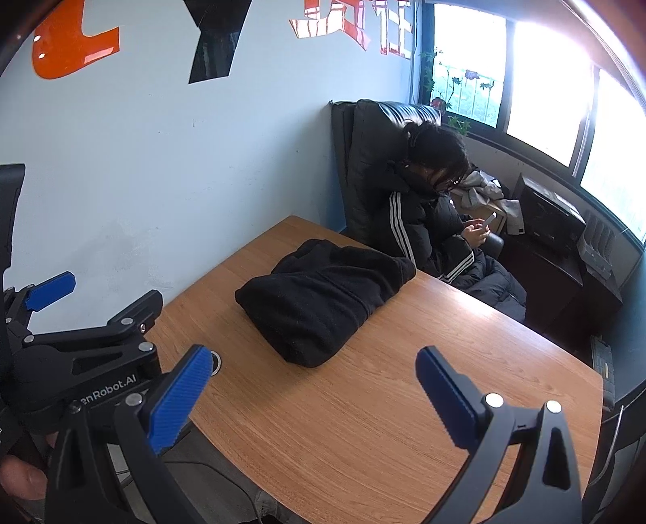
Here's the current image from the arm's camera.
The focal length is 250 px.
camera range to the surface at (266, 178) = 71.5 cm
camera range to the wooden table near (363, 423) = 39.4 cm
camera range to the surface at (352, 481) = 31.3 cm
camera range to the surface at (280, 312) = 49.7 cm
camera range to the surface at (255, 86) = 50.9 cm
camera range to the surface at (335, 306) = 52.0 cm
